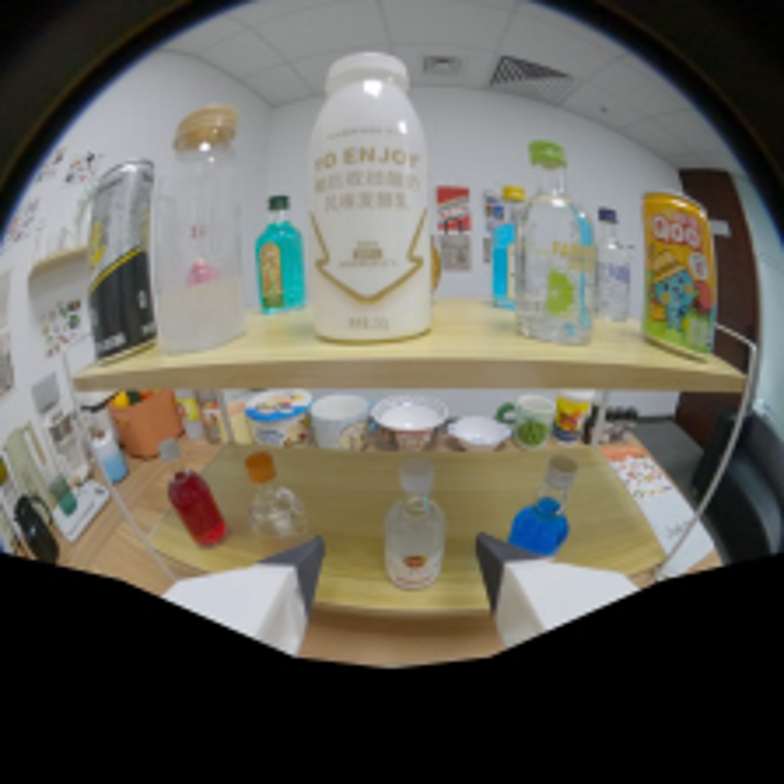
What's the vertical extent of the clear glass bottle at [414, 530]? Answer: 0.100 meters
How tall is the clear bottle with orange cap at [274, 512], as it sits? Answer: 0.098 meters
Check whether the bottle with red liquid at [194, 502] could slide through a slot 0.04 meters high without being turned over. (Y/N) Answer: N
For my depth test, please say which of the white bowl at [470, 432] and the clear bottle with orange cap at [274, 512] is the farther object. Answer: the white bowl
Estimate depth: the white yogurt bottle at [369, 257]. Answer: 0.101 meters
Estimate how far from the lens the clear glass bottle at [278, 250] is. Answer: 0.204 meters
